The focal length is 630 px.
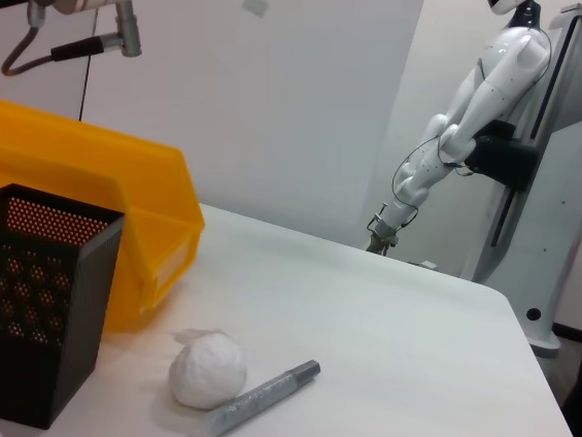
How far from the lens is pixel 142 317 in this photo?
497 millimetres

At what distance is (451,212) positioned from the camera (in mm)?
2618

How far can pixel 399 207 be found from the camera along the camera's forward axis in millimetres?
2018

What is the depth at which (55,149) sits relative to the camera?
0.55 metres

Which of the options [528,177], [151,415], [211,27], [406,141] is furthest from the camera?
[406,141]

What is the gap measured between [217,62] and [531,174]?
4.653 feet

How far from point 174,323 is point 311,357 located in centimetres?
11.3

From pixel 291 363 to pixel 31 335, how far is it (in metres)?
0.21

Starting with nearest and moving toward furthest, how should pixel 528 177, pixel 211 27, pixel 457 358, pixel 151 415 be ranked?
pixel 151 415
pixel 457 358
pixel 211 27
pixel 528 177

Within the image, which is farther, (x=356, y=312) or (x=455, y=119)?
(x=455, y=119)

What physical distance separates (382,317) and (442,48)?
206.0 centimetres

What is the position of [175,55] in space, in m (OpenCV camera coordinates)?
(-0.150, -0.213, 0.825)

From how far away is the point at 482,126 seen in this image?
6.158 ft

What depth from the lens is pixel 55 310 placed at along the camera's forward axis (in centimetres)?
33.0

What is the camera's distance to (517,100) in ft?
6.14

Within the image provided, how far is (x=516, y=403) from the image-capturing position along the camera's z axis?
517 mm

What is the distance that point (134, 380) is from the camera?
41.4 centimetres

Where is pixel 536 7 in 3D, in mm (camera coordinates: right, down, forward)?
(748, -644, 1939)

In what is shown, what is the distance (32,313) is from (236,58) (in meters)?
0.56

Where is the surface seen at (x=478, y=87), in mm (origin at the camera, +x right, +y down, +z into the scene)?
(598, -420, 2018)

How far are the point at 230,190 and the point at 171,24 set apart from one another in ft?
0.74

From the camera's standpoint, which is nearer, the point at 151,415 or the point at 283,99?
the point at 151,415
